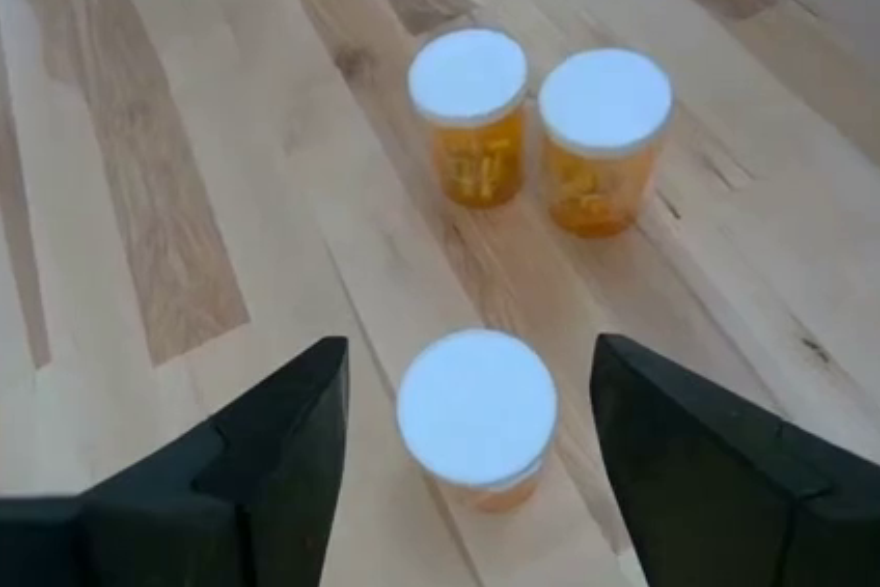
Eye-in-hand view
please estimate depth for the white cap at (x=605, y=94)
Answer:
It's about 238 millimetres away.
Looking at the wrist feed, should the fingers be moved up or down to point at the white cap at (x=605, y=94)?
Answer:
Up.
to reach the white cap at (x=605, y=94) do the jaws go right? Write 1 for yes and 0 for no.
Answer:
1
